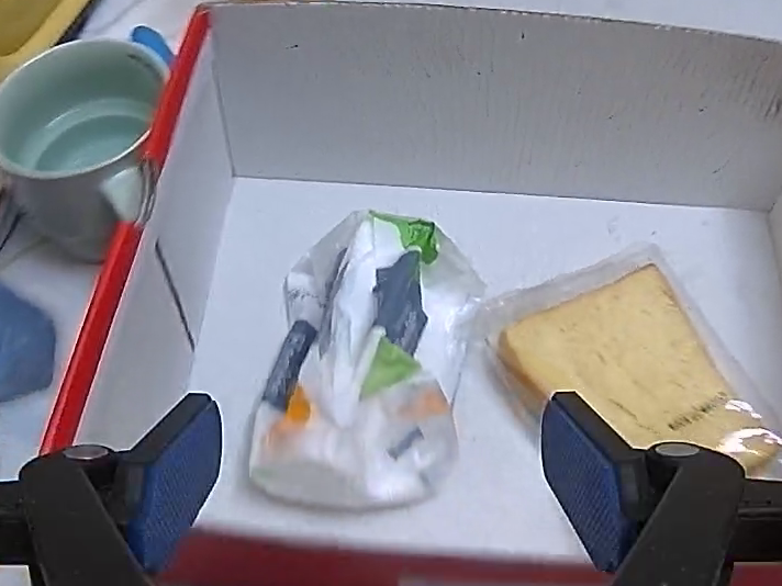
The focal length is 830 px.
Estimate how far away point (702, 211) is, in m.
0.391
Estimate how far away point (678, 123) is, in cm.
35.2
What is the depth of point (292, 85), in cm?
35.7
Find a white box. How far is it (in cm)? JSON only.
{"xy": [553, 139], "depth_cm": 36.9}
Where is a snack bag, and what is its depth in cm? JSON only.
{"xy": [350, 426], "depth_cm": 27.4}
